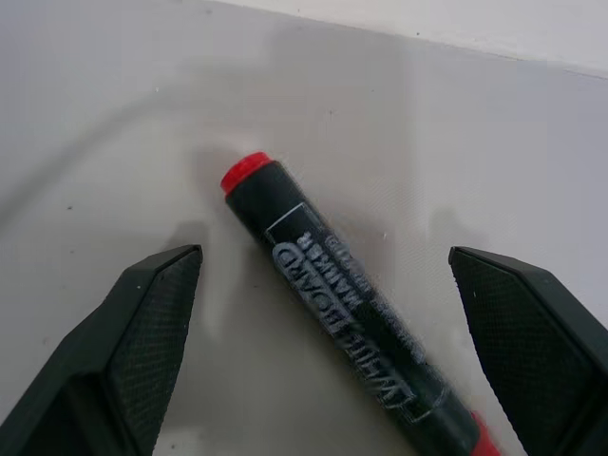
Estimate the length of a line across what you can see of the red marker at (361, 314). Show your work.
Real size: about 1.7 cm
Edge pixels: (331, 338), (382, 298)
Apparent size = sqrt((382 - 331)^2 + (338 - 298)^2) = 65 px
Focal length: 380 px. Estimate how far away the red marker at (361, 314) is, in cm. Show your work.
Distance from the camera = focal length * real size / apparent size = 380 * 1.7 / 65 = 9.9 cm
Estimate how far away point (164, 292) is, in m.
0.08
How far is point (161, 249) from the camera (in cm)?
10.5
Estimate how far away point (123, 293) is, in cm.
6.9
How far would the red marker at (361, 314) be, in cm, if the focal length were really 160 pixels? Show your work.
Distance from the camera = focal length * real size / apparent size = 160 * 1.7 / 65 = 4.2 cm
